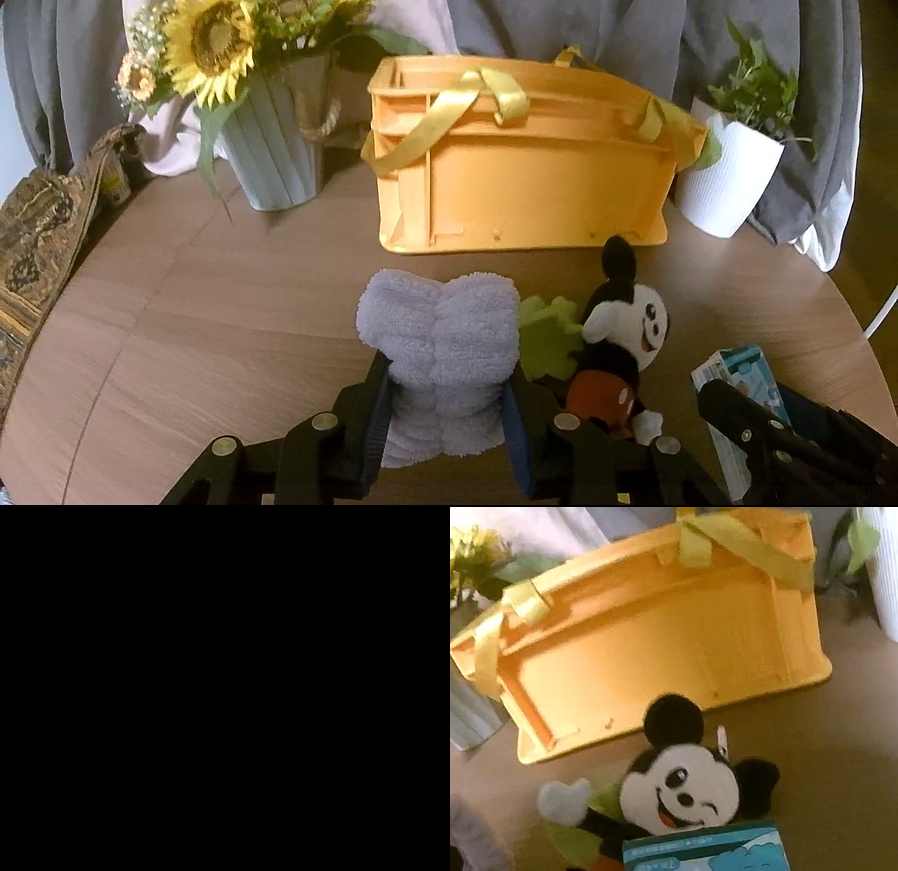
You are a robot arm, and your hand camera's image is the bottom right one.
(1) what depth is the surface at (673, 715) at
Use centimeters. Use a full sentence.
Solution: The depth of the surface at (673, 715) is 20.7 centimeters.
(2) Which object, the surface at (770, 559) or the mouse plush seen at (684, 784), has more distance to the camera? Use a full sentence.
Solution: In this photo, of the surface at (770, 559) and the mouse plush seen at (684, 784), the more distant one is the surface at (770, 559).
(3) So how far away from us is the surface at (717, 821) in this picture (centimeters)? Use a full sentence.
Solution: From the lens, the surface at (717, 821) is about 16.8 centimeters away.
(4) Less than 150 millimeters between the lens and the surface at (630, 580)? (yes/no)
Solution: No
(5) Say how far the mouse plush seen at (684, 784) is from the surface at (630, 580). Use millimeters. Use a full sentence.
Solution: distance from the mouse plush seen at (684, 784) to the surface at (630, 580) is roughly 143 millimeters
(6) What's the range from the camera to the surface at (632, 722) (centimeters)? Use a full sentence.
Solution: In camera coordinates, the surface at (632, 722) has a depth of 29.9 centimeters.
